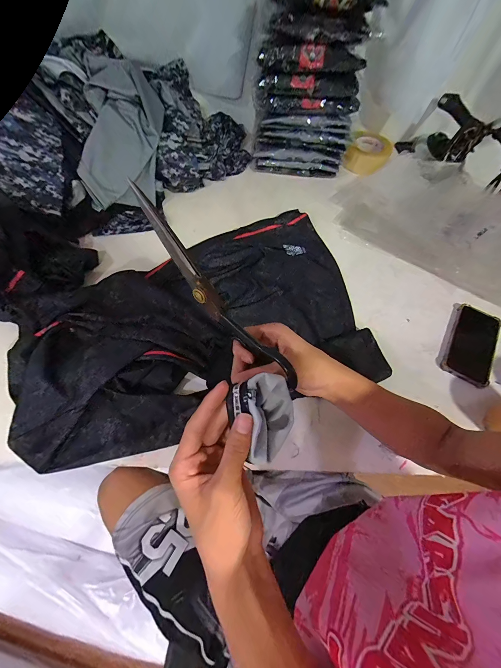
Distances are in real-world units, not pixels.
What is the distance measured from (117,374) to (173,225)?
387 mm

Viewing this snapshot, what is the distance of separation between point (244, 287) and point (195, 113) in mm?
499

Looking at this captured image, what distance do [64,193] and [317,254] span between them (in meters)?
0.56

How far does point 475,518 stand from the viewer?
0.23 meters

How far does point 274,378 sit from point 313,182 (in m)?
0.68

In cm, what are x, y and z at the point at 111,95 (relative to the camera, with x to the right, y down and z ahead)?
(-29.6, -50.6, 57.1)

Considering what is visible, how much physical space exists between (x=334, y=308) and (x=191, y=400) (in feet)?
1.08

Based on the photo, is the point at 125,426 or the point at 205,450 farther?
the point at 125,426

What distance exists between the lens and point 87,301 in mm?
474

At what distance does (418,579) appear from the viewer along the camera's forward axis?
0.828 feet

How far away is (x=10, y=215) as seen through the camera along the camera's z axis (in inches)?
19.59

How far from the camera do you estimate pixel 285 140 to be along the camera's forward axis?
26.04 inches

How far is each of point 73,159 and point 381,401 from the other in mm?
738

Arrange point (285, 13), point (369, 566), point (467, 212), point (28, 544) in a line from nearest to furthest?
point (369, 566) < point (285, 13) < point (467, 212) < point (28, 544)

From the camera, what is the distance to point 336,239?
0.62 meters

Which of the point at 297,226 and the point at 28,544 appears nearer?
the point at 297,226

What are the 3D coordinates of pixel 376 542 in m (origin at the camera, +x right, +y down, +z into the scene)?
(0.144, 0.239, 0.307)

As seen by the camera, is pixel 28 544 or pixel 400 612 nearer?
pixel 400 612

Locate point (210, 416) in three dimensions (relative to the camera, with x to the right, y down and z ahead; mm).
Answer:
(-33, 67, 219)

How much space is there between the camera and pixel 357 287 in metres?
0.57

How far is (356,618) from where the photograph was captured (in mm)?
227

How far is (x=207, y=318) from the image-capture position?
516 millimetres

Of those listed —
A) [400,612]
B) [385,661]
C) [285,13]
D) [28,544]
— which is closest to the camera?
[385,661]
